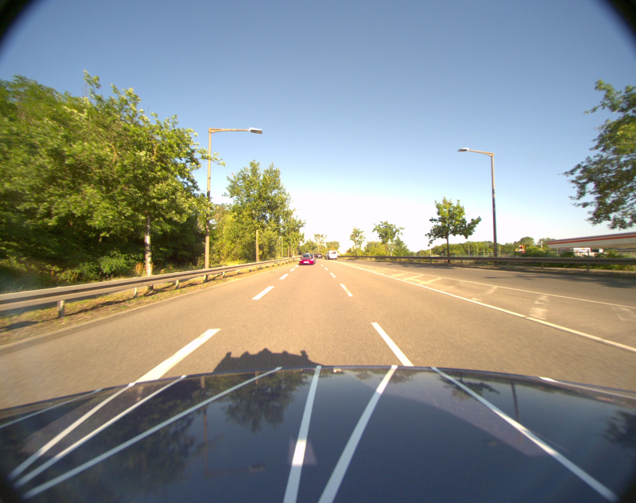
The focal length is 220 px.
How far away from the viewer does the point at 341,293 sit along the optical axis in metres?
9.05

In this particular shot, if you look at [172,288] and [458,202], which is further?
[458,202]

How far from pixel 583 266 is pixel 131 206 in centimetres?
2379

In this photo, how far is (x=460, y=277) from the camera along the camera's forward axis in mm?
12629

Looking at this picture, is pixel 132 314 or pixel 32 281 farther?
pixel 32 281

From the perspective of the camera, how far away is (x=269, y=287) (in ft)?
37.0

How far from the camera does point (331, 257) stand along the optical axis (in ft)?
150

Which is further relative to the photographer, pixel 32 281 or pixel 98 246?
pixel 98 246

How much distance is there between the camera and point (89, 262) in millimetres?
11434

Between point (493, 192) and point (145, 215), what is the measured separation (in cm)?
2094

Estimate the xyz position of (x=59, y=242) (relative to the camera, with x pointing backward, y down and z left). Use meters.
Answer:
(-10.93, -0.57, 12.72)

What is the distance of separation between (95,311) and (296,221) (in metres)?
25.2

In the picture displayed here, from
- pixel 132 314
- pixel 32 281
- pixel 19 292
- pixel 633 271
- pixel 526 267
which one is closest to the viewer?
pixel 132 314

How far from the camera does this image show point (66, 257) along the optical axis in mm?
10980

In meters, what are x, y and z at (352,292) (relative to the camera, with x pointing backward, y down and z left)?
(-9.05, 1.57, -1.34)

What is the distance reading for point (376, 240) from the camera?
34924 millimetres

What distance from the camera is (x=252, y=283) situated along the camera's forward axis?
1281 centimetres

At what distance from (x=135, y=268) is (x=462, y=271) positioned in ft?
72.3

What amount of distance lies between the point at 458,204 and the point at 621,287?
1413 centimetres

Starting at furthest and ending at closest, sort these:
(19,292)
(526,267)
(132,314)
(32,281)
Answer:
(526,267), (32,281), (19,292), (132,314)

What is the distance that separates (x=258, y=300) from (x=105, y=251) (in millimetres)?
11671

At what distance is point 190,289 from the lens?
1009 centimetres

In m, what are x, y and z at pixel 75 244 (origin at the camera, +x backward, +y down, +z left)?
(-11.67, -0.49, 12.74)
